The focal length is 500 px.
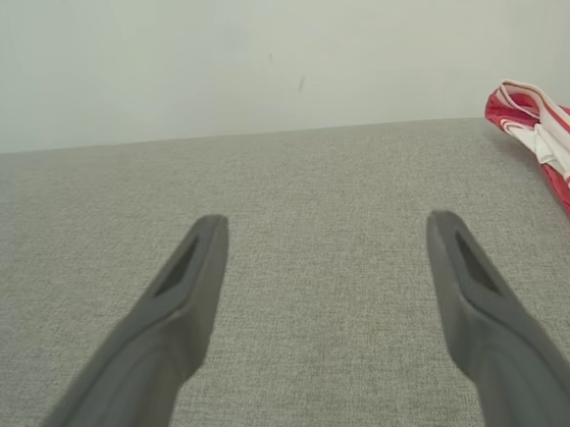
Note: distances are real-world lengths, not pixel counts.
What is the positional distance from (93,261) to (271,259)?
4.41 inches

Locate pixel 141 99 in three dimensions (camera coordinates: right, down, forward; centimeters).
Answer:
(-18.0, -14.5, 66.1)

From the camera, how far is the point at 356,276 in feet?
0.854

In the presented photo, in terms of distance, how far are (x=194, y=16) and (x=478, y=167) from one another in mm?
403

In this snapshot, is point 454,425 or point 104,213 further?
point 104,213

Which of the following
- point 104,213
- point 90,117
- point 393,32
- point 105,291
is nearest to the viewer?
point 105,291

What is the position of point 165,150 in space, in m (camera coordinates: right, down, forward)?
(-0.106, -0.058, 0.470)

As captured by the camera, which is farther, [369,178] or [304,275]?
[369,178]

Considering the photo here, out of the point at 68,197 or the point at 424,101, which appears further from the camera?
the point at 424,101

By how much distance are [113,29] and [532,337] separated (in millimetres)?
645

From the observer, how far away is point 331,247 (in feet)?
0.934

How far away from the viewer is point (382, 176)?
1.137ft

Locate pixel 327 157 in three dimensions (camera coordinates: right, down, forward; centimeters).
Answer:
(3.5, -4.4, 39.3)

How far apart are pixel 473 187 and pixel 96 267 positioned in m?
0.238

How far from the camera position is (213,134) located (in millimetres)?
663

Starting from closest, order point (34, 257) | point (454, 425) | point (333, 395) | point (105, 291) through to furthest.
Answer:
point (454, 425) < point (333, 395) < point (105, 291) < point (34, 257)

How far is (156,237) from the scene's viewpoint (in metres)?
0.326

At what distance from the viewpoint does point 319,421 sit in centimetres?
19.8

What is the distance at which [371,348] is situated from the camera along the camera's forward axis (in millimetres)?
221

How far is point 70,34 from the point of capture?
2.088ft

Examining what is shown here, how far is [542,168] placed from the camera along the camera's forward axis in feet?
0.998

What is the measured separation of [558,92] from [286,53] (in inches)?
12.63

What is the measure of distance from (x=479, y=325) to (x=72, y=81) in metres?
0.685
